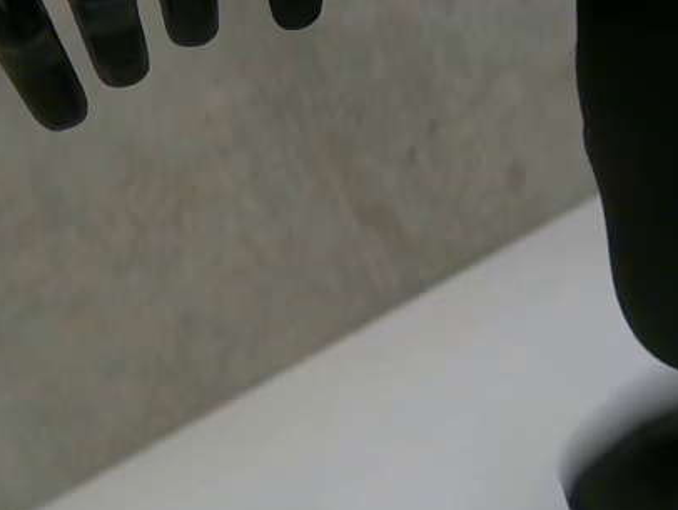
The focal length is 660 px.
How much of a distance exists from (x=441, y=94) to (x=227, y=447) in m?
0.450

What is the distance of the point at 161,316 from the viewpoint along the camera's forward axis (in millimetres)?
674

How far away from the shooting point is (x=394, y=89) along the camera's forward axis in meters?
0.736

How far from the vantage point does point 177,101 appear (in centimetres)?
66.0

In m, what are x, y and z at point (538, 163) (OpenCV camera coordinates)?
(0.241, -0.111, 0.806)

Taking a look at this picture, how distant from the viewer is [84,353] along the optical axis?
65.2cm

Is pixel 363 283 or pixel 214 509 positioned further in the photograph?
pixel 363 283

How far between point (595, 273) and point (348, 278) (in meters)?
0.258

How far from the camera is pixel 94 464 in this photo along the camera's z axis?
664 millimetres

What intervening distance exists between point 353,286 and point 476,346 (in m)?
0.191

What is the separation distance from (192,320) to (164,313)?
30 millimetres

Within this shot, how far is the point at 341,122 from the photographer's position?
720mm

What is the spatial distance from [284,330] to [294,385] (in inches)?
2.69

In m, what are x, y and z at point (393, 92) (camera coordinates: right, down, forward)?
(0.060, -0.180, 0.736)

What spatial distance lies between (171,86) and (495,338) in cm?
39.9

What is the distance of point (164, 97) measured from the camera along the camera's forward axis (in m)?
0.655

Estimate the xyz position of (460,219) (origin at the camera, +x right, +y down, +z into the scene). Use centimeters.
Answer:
(14.2, -4.1, 77.8)

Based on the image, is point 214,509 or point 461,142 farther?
point 461,142

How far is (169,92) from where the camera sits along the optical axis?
0.656 metres

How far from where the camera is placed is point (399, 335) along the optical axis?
691 millimetres
